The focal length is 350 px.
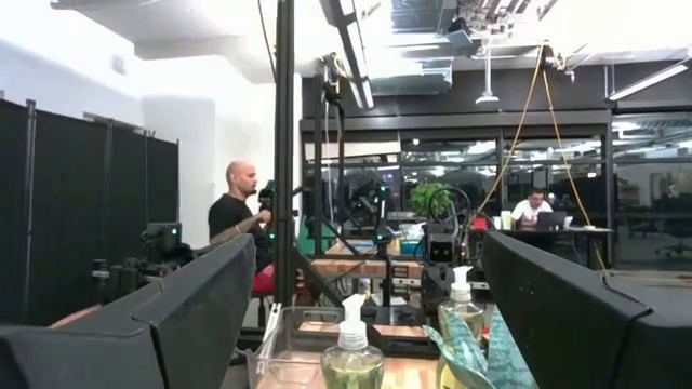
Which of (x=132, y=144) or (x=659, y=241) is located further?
(x=659, y=241)

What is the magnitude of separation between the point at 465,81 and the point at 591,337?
5.105 m

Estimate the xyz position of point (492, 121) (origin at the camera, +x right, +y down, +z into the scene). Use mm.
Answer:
(1957, -930, 4634)

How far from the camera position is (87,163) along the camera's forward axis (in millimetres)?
2589

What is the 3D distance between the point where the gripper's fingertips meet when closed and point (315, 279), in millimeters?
725

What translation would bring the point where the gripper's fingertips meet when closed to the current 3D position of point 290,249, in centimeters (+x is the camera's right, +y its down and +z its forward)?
(-13.2, 11.1, 70.1)

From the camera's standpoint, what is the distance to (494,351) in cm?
35.7

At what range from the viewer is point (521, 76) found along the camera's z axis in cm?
458.6

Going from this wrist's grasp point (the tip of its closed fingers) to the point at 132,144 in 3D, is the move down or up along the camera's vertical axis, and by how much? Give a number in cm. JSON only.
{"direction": "up", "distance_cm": 43.5}

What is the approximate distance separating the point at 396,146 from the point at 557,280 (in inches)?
191.90

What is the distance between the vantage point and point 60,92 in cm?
293.6

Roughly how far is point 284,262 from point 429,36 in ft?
10.667

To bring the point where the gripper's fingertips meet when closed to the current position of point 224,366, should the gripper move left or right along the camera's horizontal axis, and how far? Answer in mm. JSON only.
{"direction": "left", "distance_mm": 39}

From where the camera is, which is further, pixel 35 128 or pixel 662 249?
pixel 662 249

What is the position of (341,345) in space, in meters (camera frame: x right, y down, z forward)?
(-0.002, 0.148, 0.341)

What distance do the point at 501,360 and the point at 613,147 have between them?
17.239 ft

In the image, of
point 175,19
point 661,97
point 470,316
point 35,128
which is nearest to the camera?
point 470,316

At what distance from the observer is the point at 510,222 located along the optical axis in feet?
13.346

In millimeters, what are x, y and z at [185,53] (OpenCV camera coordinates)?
(-1698, -1492, 3779)

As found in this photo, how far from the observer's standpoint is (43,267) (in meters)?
2.288

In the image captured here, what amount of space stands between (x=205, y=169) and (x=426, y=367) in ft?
11.310

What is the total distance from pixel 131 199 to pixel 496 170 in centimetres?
417.4

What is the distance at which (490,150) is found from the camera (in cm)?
465.5

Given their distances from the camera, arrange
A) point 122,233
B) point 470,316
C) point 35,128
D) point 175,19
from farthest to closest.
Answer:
point 175,19 → point 122,233 → point 35,128 → point 470,316

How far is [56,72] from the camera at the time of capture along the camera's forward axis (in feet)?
9.559

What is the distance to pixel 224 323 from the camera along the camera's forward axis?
0.275 ft

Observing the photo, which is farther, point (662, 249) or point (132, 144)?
point (662, 249)
